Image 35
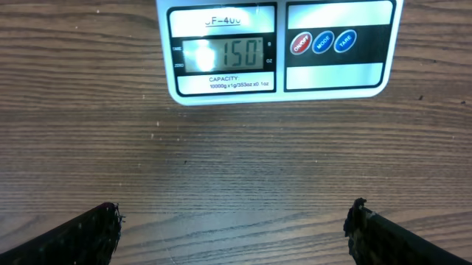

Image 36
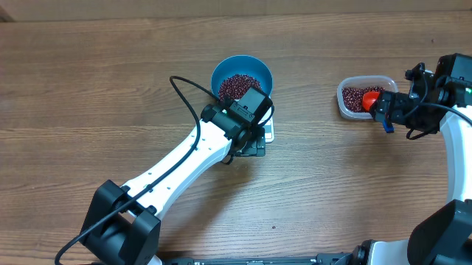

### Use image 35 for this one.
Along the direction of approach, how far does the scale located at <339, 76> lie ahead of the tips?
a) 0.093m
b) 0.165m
a

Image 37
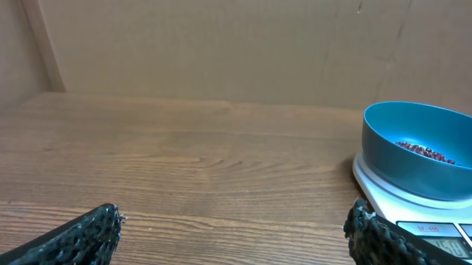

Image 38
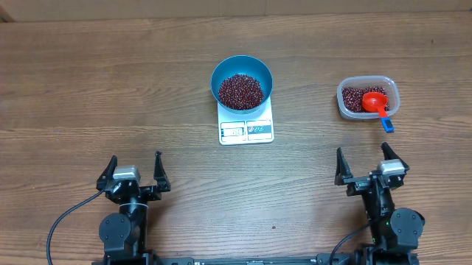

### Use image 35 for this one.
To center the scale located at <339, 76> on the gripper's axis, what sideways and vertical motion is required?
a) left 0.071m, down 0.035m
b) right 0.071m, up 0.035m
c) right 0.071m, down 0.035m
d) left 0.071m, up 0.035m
b

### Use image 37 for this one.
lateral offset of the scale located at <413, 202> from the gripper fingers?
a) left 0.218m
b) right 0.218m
b

